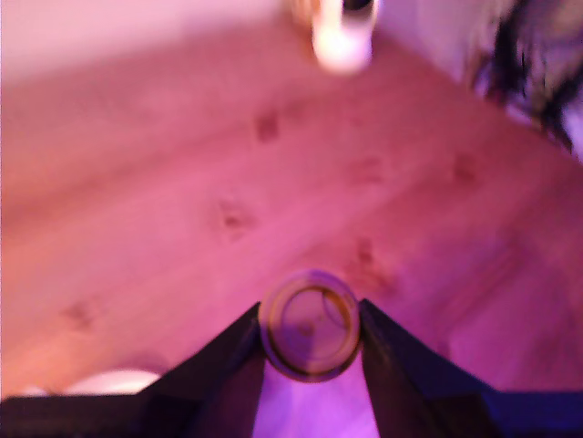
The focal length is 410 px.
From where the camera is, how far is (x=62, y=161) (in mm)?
408

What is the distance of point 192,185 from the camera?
409 millimetres

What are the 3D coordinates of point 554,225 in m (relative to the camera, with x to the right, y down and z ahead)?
(0.276, 0.003, 0.438)

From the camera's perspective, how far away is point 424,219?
42.1 centimetres

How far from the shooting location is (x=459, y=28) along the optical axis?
1094mm

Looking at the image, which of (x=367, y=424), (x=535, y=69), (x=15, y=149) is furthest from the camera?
(x=535, y=69)

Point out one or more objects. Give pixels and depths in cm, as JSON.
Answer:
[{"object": "coffee cup", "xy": [113, 380], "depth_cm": 21.7}, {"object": "brown capsule", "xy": [310, 324], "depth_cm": 11.0}]

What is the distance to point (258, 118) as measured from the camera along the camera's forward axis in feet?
1.603

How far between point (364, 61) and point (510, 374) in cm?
44.2

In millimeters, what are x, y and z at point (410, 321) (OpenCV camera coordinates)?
(97, 83, 346)

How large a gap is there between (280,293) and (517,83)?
53.21 inches

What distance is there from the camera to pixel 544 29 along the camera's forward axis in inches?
51.83

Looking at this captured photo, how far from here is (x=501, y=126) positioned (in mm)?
539

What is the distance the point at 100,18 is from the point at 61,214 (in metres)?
0.264

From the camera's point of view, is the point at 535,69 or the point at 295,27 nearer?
the point at 295,27

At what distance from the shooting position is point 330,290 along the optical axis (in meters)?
0.115

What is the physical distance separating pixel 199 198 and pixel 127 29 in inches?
10.82
